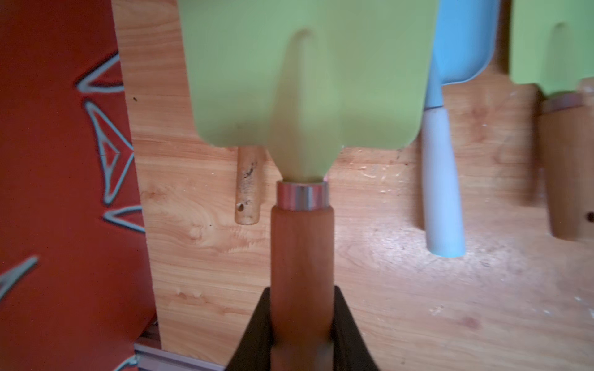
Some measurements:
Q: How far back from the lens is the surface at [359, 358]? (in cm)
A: 5.1 centimetres
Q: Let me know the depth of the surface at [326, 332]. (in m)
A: 0.067 metres
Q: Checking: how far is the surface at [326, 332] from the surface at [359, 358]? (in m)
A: 0.018 metres
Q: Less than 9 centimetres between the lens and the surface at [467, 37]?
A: no
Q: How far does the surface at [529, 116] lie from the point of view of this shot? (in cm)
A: 15.0 centimetres
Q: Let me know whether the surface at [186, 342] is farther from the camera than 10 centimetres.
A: yes
